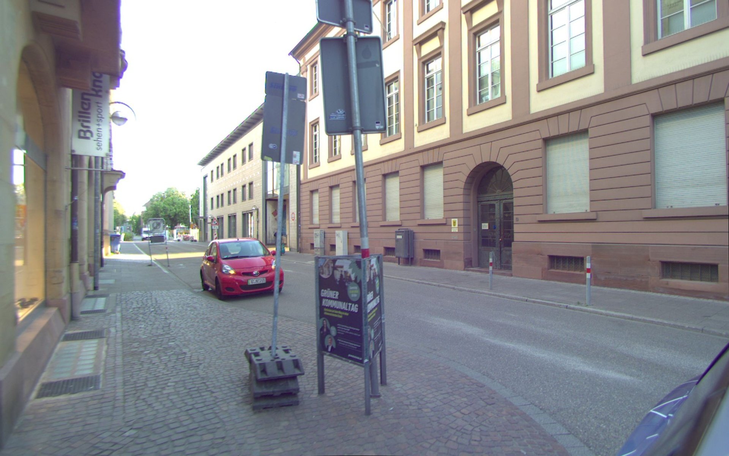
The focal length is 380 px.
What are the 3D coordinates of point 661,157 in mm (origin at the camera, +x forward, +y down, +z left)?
(8893, -1499, -7131)

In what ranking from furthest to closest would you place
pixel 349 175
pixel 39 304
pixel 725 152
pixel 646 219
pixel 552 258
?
pixel 349 175 > pixel 552 258 > pixel 646 219 > pixel 725 152 > pixel 39 304

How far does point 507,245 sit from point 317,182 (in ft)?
45.0

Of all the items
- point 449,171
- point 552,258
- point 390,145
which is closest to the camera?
point 552,258

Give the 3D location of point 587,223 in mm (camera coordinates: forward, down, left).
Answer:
(10096, 3, -6097)

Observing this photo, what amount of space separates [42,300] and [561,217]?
1166 cm

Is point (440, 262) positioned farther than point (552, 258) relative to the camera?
Yes

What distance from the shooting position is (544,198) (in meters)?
11.2

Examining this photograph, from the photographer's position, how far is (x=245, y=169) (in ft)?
123

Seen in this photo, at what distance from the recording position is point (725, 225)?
7.83 meters

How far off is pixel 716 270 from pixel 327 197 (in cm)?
1764

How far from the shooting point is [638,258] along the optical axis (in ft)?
29.8

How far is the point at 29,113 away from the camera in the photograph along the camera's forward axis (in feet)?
18.3

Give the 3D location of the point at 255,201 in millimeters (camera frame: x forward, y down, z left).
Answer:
(34696, -1947, 9575)

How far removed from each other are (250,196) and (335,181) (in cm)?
1740

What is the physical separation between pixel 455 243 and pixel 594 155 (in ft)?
17.9

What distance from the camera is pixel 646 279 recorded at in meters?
8.96

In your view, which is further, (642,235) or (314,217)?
(314,217)

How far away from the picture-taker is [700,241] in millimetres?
8165

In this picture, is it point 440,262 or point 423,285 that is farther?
point 440,262

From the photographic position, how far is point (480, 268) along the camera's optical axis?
13.1 m

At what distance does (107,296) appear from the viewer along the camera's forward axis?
8.81 metres

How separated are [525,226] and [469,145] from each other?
3540mm
